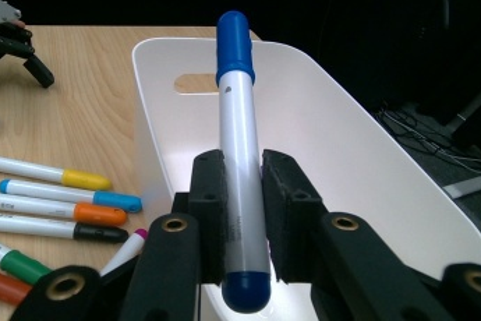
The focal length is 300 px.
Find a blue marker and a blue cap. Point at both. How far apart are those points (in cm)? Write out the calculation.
Blue marker: at (247, 282), depth ~ 8.1 cm
Blue cap: at (234, 43), depth ~ 16.1 cm
Difference in the image plane ~ 9.3 cm
Depth difference = 16.1 - 8.1 = 8.0 cm
Total distance = sqrt(difference in the image plane**2 + depth difference**2) = sqrt(9.3**2 + 8.0**2) = 12.3 cm
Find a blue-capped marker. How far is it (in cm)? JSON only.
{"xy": [11, 186], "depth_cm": 28.4}
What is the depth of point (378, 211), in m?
0.254
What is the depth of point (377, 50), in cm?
141.4
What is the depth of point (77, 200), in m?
0.293
